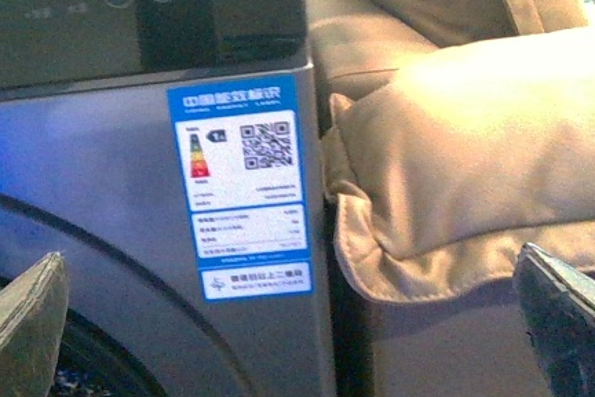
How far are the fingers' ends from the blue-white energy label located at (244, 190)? 21.0 centimetres
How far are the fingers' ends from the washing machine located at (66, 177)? 23.3 centimetres
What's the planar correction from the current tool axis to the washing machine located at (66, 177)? left 10.1 centimetres / down 10.4 centimetres
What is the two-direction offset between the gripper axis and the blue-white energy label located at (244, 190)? left 0.1 centimetres / down 11.0 centimetres
